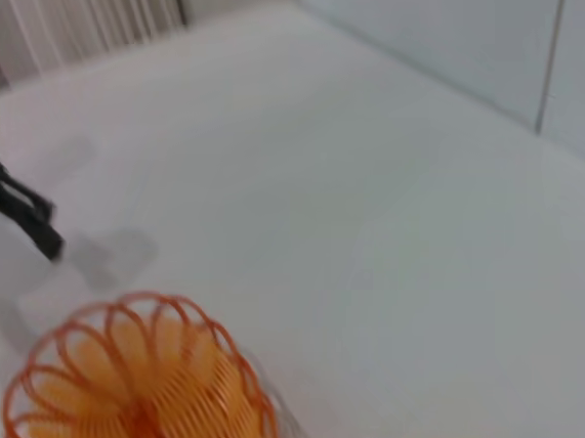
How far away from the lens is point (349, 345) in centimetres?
36.7

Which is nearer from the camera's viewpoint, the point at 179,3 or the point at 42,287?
the point at 42,287

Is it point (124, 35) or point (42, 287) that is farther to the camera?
point (124, 35)

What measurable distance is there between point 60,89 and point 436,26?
0.395 meters

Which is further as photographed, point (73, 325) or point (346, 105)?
point (346, 105)

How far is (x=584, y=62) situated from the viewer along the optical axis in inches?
17.23

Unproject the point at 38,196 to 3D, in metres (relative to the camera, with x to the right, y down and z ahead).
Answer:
(-0.162, -0.014, 0.403)

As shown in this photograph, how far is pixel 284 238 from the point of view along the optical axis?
44.6 cm

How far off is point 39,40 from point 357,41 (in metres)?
1.310

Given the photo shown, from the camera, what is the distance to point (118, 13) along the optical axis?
174.3 centimetres

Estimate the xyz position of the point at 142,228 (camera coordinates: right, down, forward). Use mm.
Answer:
(-114, 7, 477)

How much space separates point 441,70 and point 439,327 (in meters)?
0.302

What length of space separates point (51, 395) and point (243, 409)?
0.370 feet

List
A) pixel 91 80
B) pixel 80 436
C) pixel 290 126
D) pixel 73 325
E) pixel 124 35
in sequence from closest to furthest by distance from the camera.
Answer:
1. pixel 80 436
2. pixel 73 325
3. pixel 290 126
4. pixel 91 80
5. pixel 124 35

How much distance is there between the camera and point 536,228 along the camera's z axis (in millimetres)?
419

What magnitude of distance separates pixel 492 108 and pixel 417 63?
106 millimetres

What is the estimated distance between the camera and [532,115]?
501 millimetres

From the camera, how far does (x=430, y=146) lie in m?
0.506

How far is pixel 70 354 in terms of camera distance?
1.200 feet

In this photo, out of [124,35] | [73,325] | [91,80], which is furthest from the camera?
[124,35]

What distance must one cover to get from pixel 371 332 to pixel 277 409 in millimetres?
73

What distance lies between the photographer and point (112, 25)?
5.744 feet

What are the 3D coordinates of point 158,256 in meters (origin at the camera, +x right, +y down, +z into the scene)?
(-0.097, 0.027, 0.450)
